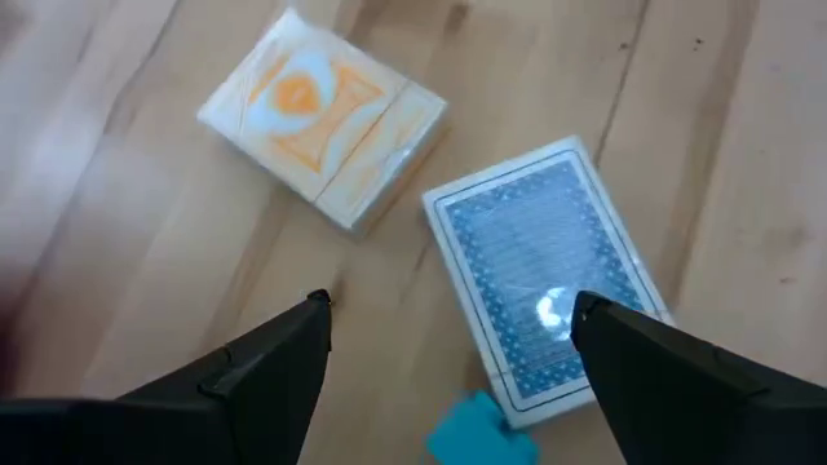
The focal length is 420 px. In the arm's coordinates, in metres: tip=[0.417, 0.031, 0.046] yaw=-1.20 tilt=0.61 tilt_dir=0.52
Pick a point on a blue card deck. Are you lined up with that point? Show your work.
Blue card deck: pixel (543, 273)
Where the gripper would land if lowered vertically: (459, 321)
Gap right in the picture ≈ 0.031 m
Gap up in the picture ≈ 0.016 m
Picture right, in the arm's axes = (cos(yaw), sin(yaw)) = (cos(-1.20), sin(-1.20)) = (0.362, -0.932)
Picture up, in the arm's axes = (-sin(yaw), cos(yaw)) = (0.932, 0.362)
Move = gap right · picture right + gap up · picture up = 0.031 · (0.362, -0.932) + 0.016 · (0.932, 0.362) = (0.026, -0.023) m
New position = tip + move = (0.417, 0.031) + (0.026, -0.023) = (0.443, 0.008) m
Distance to move = √(0.026² + (-0.023)²) = 0.035 m
Lined up (within 0.02 m)? 0.035 ≥ 0.02, so no
